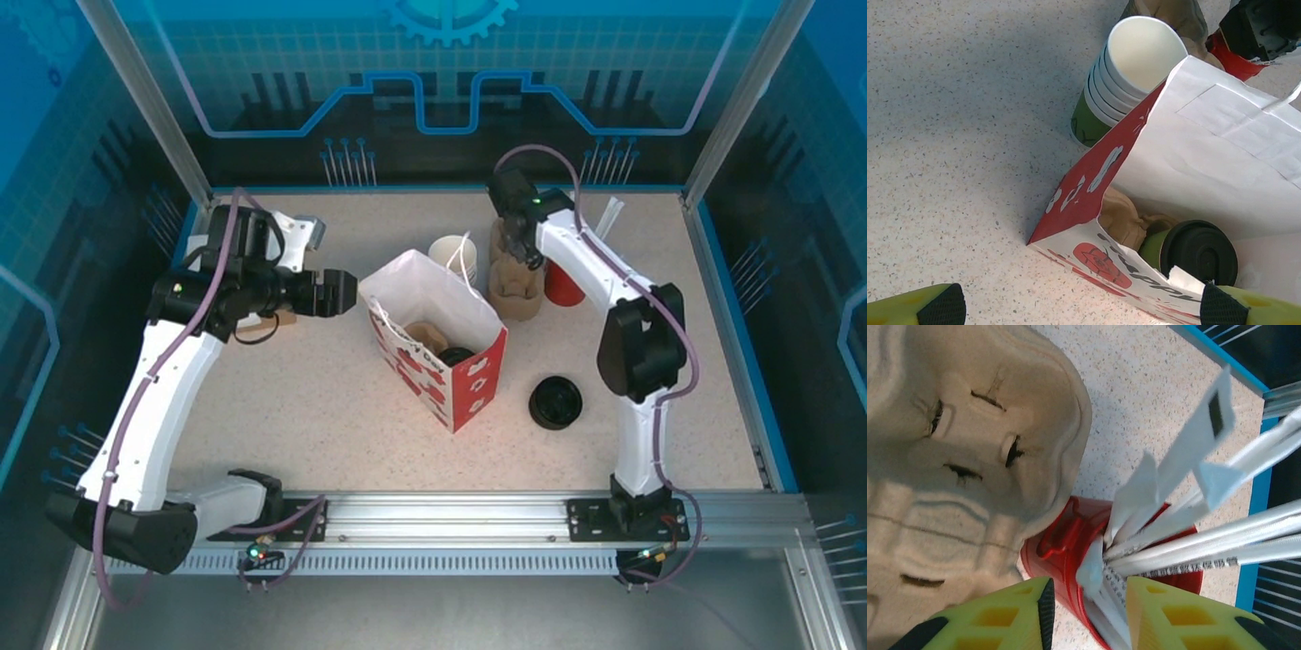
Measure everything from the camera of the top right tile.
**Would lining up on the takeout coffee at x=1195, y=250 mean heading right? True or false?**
true

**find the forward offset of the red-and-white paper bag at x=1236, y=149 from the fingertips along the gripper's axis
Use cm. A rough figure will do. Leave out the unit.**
16

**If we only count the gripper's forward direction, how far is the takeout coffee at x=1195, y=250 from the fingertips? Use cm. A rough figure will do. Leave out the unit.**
18

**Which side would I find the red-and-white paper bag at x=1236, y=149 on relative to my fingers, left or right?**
right

